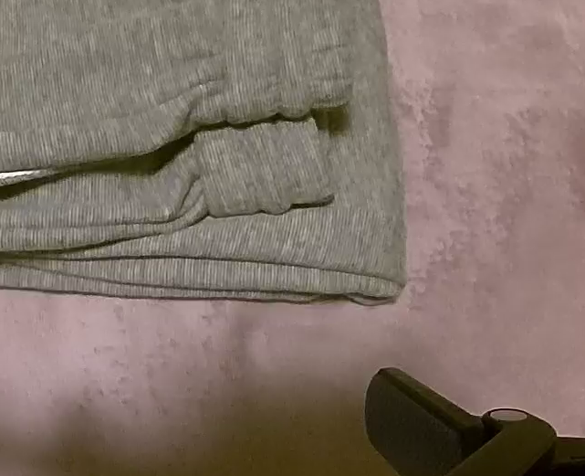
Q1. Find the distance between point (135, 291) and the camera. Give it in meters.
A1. 0.274

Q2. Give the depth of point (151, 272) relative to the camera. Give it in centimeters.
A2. 26.5

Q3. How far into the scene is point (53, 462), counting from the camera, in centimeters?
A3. 24.4

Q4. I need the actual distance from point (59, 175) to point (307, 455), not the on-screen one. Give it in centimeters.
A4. 14.9

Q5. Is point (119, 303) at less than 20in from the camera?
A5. yes

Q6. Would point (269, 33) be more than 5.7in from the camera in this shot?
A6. yes

